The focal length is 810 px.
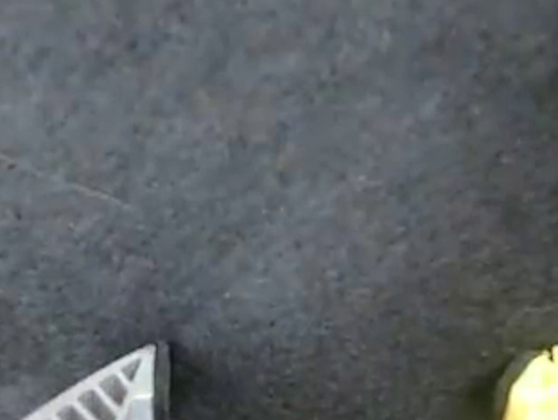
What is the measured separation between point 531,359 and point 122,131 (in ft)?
0.240

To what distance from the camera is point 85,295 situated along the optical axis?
0.462ft

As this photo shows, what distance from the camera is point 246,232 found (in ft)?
0.436

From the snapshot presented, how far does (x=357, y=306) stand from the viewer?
133 mm

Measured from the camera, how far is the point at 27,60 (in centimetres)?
12.9

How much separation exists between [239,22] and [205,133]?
0.018 m

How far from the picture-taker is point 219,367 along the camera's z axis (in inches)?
5.52

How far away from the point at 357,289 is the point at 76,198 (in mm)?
49

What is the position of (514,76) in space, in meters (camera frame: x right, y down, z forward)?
(0.034, -0.019, 0.124)

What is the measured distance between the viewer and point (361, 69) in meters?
0.122

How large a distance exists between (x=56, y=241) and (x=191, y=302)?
25 mm

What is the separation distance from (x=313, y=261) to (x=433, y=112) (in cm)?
3.0

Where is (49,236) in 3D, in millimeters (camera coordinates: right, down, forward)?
(-39, 4, 136)

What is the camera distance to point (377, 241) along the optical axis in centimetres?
13.0

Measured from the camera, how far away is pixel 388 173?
12.6cm

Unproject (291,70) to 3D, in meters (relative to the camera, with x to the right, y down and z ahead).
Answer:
(0.002, -0.021, 0.124)

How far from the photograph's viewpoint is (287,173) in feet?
0.423
